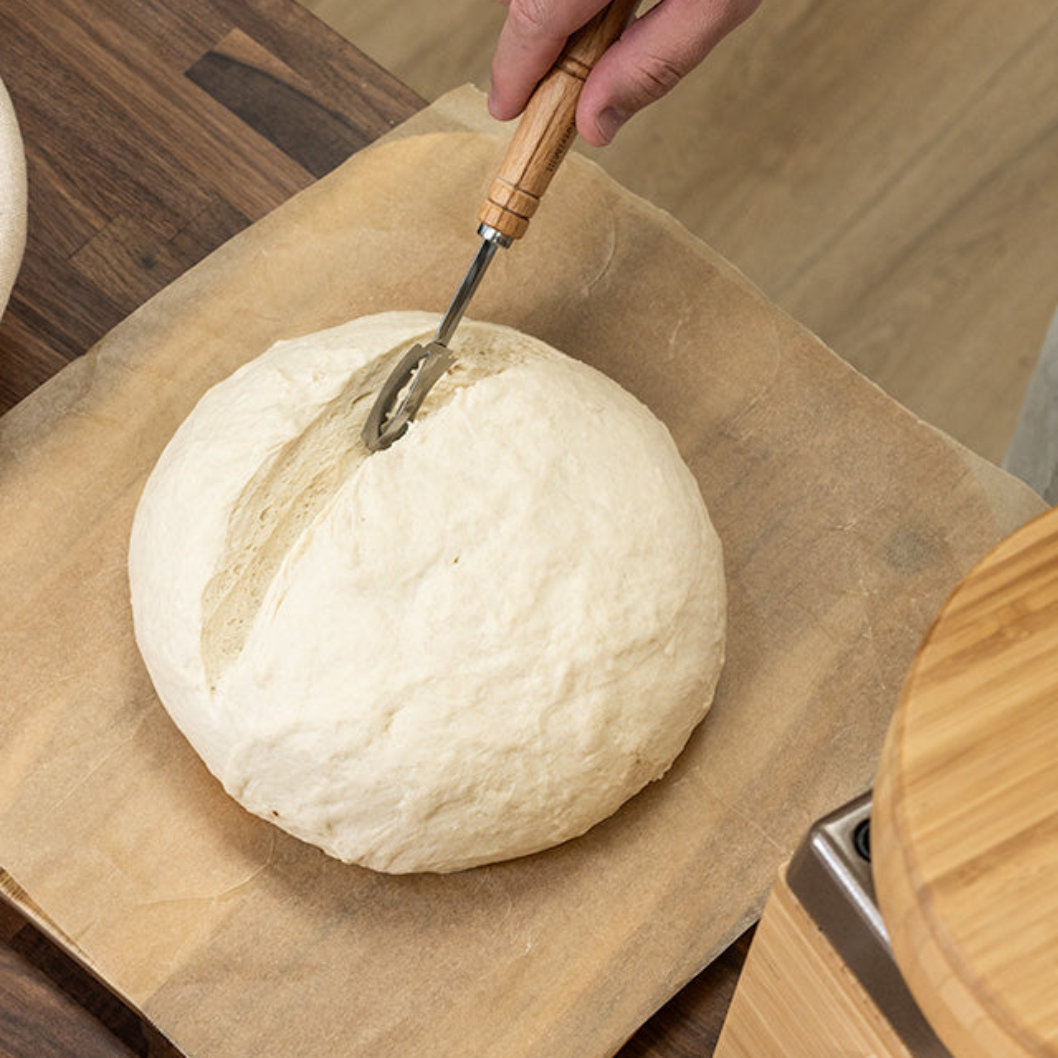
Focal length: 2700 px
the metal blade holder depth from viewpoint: 91.5 centimeters
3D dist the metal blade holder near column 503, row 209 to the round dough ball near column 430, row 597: 13.3 centimeters
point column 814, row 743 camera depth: 98.6 centimeters
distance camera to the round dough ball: 92.9 centimeters
